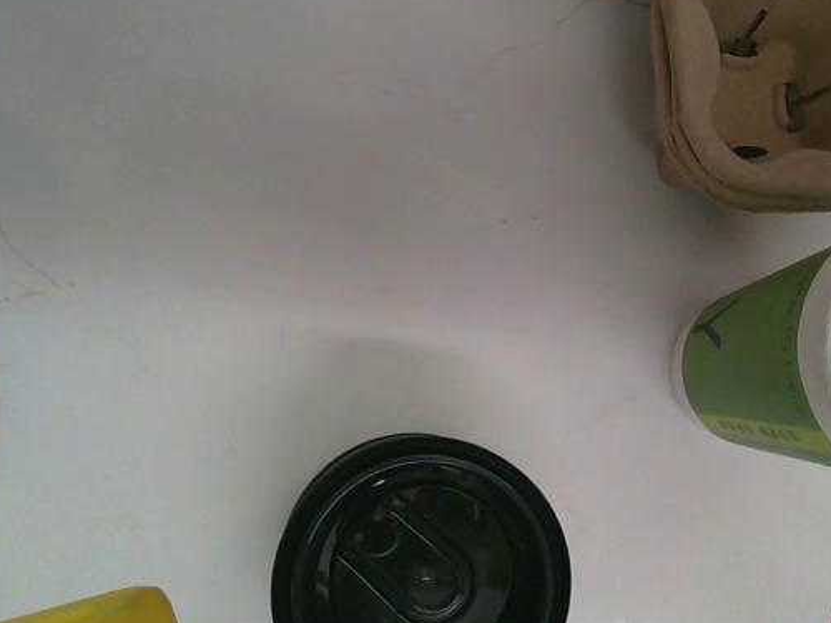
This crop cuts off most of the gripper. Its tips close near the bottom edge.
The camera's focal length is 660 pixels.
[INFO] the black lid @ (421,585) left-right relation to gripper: left
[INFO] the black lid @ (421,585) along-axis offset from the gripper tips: 3.7 inches
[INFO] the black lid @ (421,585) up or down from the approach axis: down
